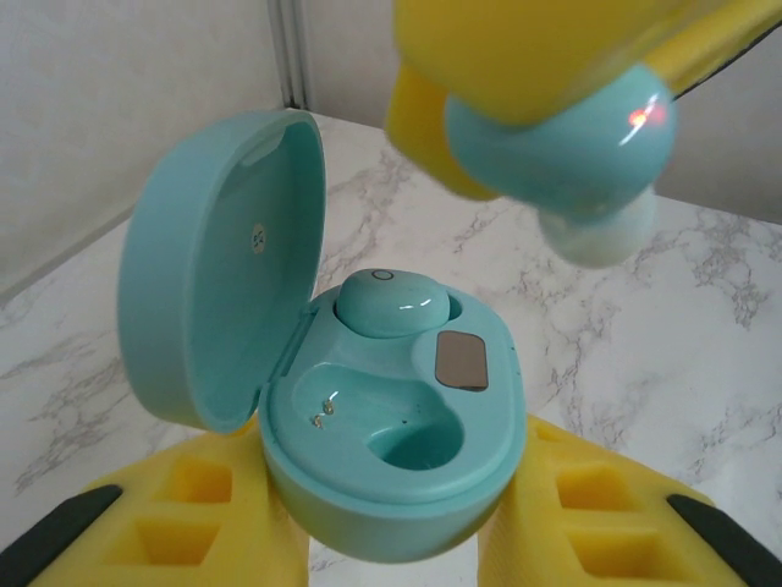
Question: Which way should the camera turn, left or right, for the lid to leave the frame before whatever is at the centre of the current view does?
Answer: right

Question: Suppose the robot wants the lid dead centre in its view. Should it rotate the camera right or left?
Answer: left

